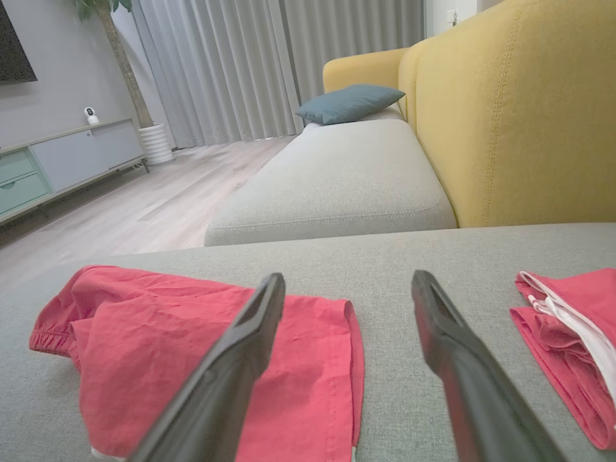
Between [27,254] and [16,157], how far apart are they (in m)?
0.721

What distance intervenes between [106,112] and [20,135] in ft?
2.870

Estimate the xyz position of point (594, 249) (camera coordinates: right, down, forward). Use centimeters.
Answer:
(34.2, 2.1, 33.6)

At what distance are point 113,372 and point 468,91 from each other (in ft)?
2.112

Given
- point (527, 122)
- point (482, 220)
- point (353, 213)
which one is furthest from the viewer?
point (353, 213)

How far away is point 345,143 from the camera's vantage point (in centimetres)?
113.2

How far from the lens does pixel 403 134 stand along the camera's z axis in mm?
1201

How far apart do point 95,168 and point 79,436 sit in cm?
289.1

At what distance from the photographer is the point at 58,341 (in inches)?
12.00

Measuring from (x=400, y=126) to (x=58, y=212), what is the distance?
253.0cm

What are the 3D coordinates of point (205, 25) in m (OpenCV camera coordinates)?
(-1.084, -2.174, 3.612)

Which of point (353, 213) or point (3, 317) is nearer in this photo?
point (3, 317)

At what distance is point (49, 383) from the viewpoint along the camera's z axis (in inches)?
12.30

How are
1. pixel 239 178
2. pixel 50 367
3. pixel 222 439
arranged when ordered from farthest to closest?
pixel 239 178 > pixel 50 367 > pixel 222 439

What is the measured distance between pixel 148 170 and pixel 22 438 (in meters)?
3.284

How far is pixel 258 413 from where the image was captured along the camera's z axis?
22.0 centimetres

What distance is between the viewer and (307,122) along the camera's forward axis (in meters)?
3.813

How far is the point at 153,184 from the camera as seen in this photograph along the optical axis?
2.769 metres

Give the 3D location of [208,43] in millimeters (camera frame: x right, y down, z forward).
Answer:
(-1072, -2025, 3685)

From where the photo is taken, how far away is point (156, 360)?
21.6cm

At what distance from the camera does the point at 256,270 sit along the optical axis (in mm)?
424

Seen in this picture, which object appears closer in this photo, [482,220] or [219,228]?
[482,220]

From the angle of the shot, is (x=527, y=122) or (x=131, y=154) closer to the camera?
(x=527, y=122)
